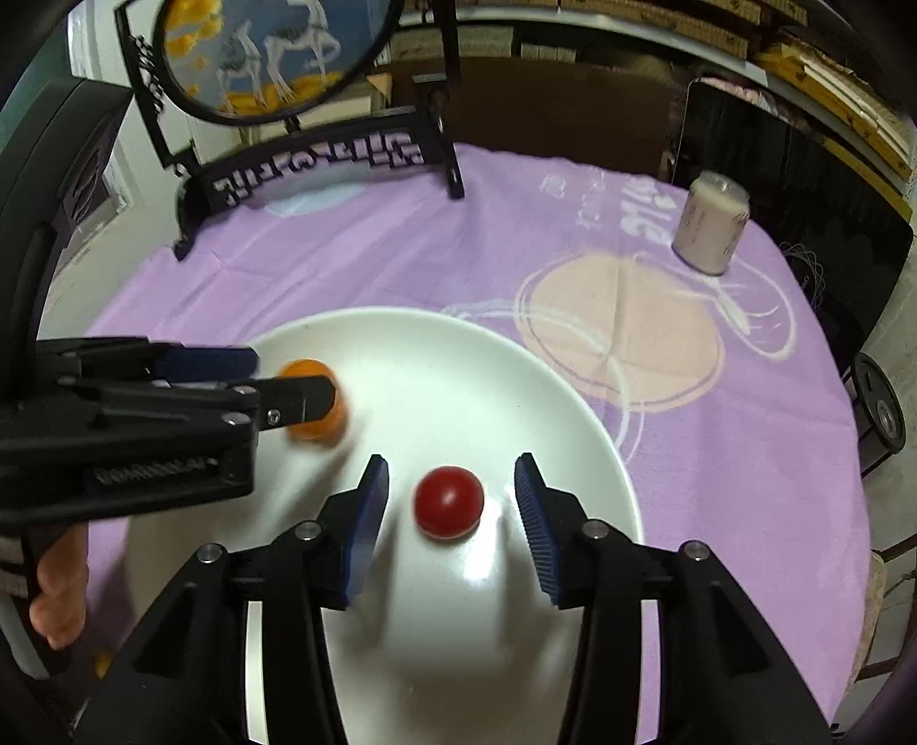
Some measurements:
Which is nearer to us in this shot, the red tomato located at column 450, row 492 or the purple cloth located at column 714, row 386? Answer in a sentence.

In this photo, of the red tomato located at column 450, row 492 and the purple cloth located at column 714, row 386, the one closer to the camera is the red tomato.

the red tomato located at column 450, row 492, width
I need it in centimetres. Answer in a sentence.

Width-wise, the red tomato located at column 450, row 492 comes in at 2.8 centimetres.

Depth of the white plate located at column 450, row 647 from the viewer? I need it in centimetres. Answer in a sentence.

In this image, the depth of the white plate located at column 450, row 647 is roughly 11.9 centimetres.

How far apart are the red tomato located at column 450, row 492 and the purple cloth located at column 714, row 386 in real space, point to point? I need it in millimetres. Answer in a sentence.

The vector from the red tomato located at column 450, row 492 to the purple cloth located at column 714, row 386 has a length of 188 millimetres.

